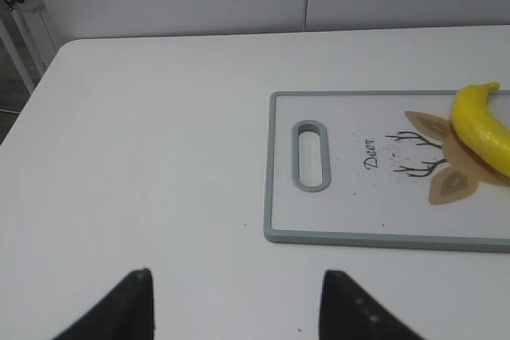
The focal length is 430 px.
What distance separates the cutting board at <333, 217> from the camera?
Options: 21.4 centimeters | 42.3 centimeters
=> 42.3 centimeters
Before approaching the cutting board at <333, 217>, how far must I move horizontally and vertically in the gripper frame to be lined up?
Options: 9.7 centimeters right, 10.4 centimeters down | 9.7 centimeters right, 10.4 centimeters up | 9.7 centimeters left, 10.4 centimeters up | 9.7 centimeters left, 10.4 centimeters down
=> 9.7 centimeters right, 10.4 centimeters down
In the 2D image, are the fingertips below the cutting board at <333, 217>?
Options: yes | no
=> yes
